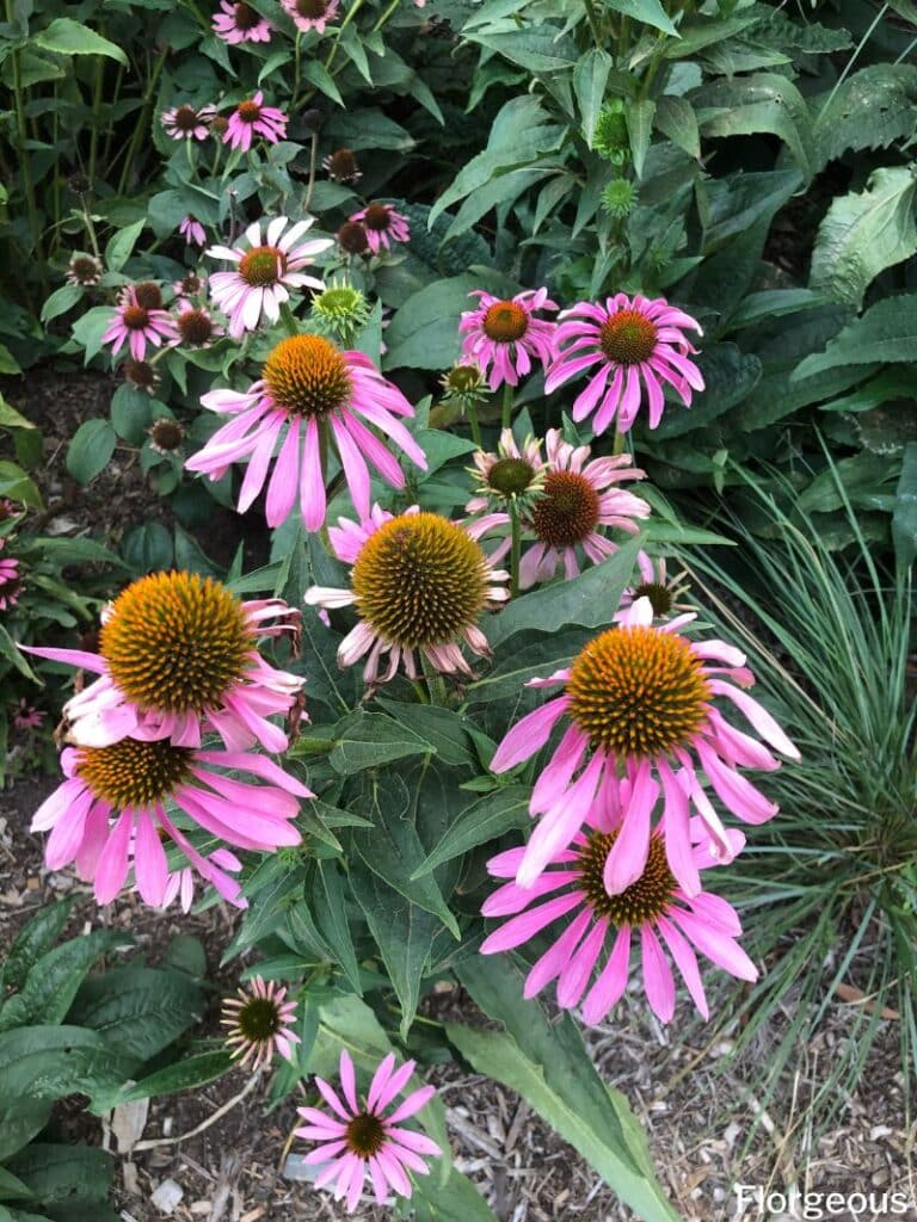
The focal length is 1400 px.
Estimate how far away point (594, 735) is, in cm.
36.3
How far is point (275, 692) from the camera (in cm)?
35.0
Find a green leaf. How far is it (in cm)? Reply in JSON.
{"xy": [397, 936], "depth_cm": 40.4}
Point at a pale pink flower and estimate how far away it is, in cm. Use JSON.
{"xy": [647, 740], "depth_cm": 36.0}
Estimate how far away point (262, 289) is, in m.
0.52
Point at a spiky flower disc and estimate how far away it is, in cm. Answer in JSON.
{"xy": [639, 692], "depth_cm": 35.3}
